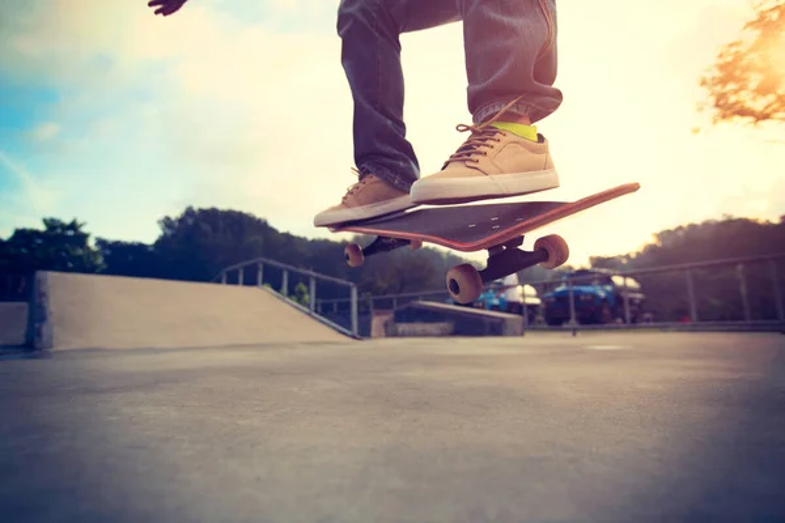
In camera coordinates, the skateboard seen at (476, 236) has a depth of 99.1cm.
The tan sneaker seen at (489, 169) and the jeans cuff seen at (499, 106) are 13.2cm apart.
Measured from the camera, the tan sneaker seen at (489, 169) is 99.6cm away.
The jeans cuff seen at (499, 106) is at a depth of 102.9cm.
